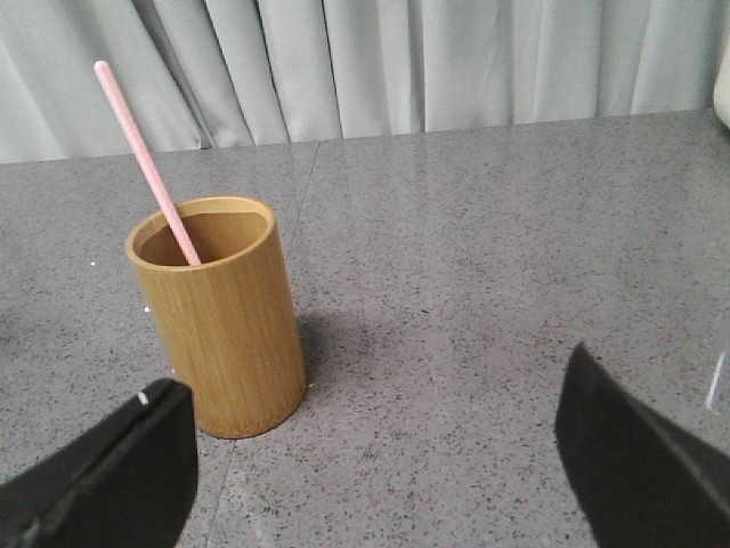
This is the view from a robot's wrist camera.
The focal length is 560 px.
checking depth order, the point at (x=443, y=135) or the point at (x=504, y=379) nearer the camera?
point at (x=504, y=379)
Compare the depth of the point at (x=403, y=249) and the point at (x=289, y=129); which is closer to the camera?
point at (x=403, y=249)
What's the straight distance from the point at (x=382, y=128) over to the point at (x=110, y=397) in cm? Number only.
48.5
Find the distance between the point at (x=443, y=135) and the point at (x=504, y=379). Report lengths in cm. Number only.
42.2
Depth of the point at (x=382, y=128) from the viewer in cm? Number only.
74.3
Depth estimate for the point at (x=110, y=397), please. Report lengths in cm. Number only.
39.5
